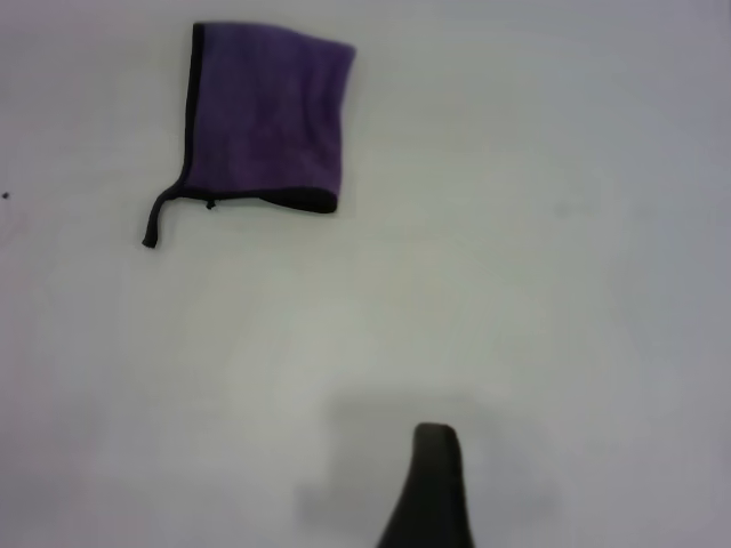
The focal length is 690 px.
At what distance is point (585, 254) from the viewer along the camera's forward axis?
48.5 cm

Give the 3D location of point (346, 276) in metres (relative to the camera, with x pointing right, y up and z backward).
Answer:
(-0.008, 0.002, -0.466)

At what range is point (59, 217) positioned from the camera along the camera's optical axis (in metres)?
0.454

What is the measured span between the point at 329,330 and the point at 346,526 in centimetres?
12.4

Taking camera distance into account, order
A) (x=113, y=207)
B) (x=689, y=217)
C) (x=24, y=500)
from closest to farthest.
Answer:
(x=24, y=500) → (x=113, y=207) → (x=689, y=217)

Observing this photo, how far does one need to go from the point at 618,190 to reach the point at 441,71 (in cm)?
15.2

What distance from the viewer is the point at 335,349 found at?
1.496ft

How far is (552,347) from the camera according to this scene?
0.471 m

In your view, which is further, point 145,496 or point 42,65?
point 42,65

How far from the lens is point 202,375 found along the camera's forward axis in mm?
445

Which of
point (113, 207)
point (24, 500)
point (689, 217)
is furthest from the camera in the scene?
point (689, 217)

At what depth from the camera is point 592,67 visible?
511 mm

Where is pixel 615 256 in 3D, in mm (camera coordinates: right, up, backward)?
(178, 16, -486)

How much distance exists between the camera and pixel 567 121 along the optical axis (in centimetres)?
50.2

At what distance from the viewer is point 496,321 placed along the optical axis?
0.470m

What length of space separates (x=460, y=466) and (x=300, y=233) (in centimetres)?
18.6

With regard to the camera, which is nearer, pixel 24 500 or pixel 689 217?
pixel 24 500

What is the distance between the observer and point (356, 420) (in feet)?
1.475

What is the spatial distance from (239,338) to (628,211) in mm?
285

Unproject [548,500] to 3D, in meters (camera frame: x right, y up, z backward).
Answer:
(0.122, -0.143, -0.453)

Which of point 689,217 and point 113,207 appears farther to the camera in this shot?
point 689,217

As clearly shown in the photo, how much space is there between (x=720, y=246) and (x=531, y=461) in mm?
206

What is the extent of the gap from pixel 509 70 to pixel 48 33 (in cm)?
32.2
